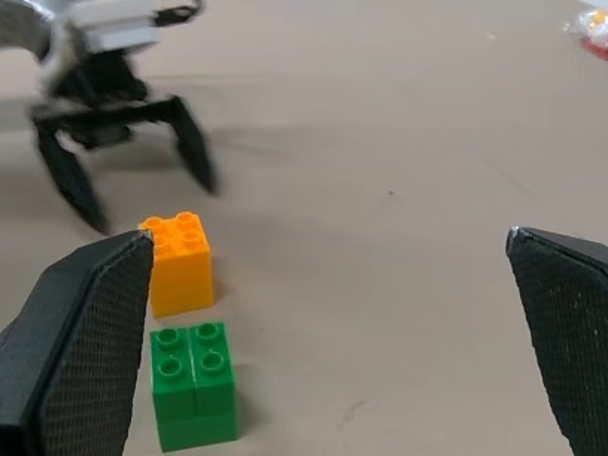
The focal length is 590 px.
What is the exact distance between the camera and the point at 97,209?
343mm

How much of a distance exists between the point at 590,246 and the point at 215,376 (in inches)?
6.54

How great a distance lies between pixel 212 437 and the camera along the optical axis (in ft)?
0.776

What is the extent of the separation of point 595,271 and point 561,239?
0.048 feet

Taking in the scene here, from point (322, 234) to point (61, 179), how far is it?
0.158 metres

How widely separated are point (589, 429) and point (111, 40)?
0.980 feet

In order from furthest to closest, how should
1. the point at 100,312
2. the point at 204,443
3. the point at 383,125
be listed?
the point at 383,125 > the point at 204,443 > the point at 100,312

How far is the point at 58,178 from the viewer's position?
343 mm

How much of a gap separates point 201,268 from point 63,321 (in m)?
0.219

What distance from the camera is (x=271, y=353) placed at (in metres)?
0.276

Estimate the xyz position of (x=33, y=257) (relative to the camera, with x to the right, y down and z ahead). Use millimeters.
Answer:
(-151, 16, 323)

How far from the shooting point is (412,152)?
1.415ft

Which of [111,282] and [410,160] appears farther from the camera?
[410,160]

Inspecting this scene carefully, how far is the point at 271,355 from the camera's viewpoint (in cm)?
27.5

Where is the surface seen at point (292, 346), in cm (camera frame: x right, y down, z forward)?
(-0.6, 5.5, 28.0)

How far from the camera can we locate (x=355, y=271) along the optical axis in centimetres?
32.3

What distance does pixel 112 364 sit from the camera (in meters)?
0.081

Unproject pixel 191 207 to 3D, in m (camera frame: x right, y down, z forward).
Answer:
(-0.070, -0.013, 0.362)

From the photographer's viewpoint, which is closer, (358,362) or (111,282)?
(111,282)

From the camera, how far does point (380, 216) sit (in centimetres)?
36.6

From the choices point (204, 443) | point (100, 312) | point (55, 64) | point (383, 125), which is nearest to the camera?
point (100, 312)

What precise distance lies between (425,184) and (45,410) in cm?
35.9

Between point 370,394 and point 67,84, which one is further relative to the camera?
point 67,84
